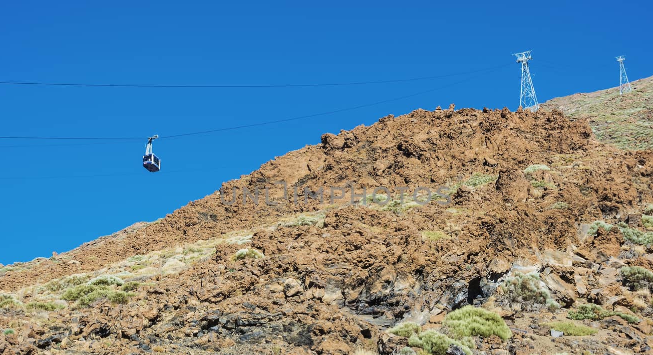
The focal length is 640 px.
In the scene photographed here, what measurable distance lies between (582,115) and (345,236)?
169ft

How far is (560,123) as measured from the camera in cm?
3674

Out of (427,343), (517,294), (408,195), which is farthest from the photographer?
(408,195)

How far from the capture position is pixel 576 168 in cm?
2886

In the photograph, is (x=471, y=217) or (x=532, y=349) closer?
(x=532, y=349)

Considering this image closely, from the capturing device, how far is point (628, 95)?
7061 centimetres

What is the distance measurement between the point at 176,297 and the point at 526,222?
10137 millimetres

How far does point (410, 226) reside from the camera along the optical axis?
808 inches

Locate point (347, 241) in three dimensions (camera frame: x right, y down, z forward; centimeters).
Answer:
(63, 190, 1894)

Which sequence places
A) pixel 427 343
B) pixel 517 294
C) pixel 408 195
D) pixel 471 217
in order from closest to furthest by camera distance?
pixel 427 343 → pixel 517 294 → pixel 471 217 → pixel 408 195

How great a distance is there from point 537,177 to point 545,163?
13.9 feet

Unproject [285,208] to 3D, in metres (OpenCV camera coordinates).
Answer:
(-2.08, 1.60, 32.65)

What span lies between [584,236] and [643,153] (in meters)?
10.2

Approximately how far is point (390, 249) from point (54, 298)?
10579 millimetres

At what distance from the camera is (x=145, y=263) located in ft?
82.5

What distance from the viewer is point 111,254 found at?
2979cm

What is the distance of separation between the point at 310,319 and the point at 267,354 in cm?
186

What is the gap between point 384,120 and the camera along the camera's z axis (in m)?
39.1

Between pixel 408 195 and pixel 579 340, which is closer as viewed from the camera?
pixel 579 340

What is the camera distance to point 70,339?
45.5 ft

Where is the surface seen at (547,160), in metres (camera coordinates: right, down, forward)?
(11.12, -0.87, 32.12)

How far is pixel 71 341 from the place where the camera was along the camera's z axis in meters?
13.8

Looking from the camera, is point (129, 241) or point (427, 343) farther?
point (129, 241)
